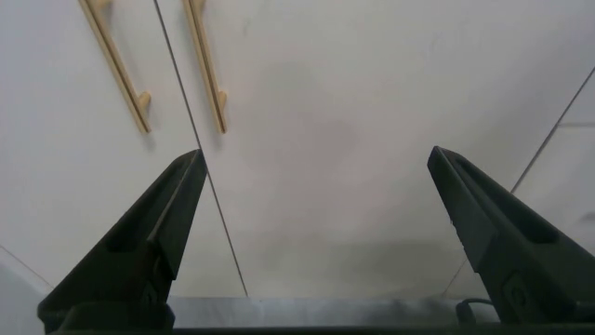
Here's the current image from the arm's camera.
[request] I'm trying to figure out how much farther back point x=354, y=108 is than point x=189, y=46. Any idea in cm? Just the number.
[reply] 4.5
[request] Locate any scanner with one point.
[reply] no scanner in this image
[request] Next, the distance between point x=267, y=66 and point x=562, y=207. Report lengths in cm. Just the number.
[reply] 43.6
